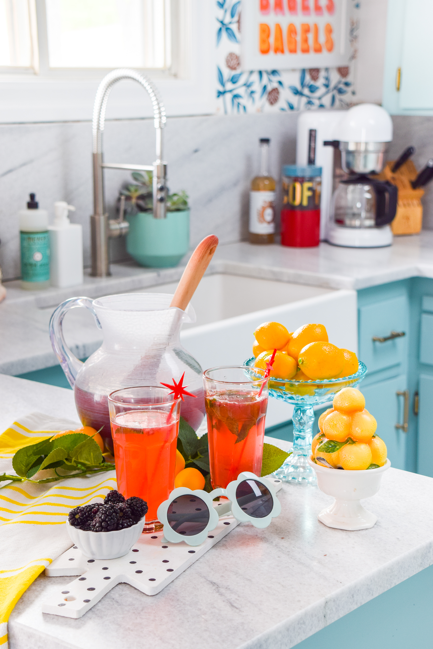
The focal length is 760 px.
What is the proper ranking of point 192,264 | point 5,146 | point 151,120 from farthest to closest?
1. point 151,120
2. point 5,146
3. point 192,264

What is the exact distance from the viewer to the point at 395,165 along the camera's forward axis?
283 cm

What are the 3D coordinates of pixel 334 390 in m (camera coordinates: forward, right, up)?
(0.89, 0.14, -0.08)

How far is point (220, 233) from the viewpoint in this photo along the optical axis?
2.66m

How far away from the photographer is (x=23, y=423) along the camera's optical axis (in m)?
1.05

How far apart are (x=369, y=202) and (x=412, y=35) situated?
66 centimetres

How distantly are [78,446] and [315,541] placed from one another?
30 centimetres

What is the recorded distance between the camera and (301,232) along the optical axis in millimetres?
2561

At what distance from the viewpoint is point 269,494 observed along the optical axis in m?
0.79

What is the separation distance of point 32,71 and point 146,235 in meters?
0.55

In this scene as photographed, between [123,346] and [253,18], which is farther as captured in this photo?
[253,18]

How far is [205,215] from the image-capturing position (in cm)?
261

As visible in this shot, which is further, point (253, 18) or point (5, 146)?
point (253, 18)

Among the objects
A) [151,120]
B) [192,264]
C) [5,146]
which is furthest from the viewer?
[151,120]

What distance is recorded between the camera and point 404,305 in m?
2.30

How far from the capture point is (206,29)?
2.48 metres

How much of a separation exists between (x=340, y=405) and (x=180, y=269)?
1.52m

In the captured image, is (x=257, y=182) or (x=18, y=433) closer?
(x=18, y=433)

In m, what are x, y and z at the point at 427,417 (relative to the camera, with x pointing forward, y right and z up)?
(2.36, 0.66, -0.29)

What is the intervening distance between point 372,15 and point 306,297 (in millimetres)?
1407

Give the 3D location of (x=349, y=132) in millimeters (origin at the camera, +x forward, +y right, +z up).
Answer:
(2482, 436, 628)

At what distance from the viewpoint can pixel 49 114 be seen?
208cm

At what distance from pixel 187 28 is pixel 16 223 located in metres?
0.90
